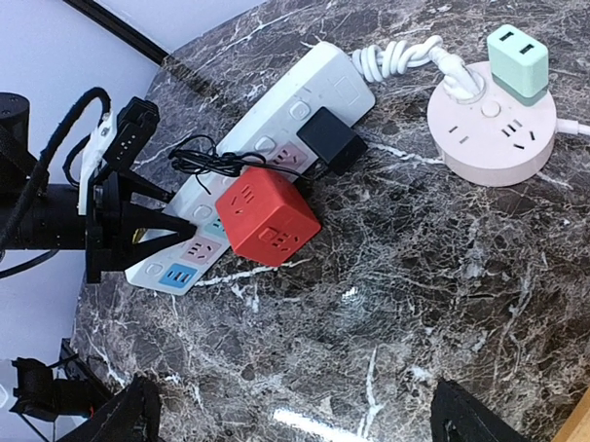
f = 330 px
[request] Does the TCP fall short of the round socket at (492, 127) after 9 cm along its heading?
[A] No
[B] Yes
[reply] B
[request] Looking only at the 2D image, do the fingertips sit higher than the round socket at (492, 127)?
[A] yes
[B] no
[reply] B
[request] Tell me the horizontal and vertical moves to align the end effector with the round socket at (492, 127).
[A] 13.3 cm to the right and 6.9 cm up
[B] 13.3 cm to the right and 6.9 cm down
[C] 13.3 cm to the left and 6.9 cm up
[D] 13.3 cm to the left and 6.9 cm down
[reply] A
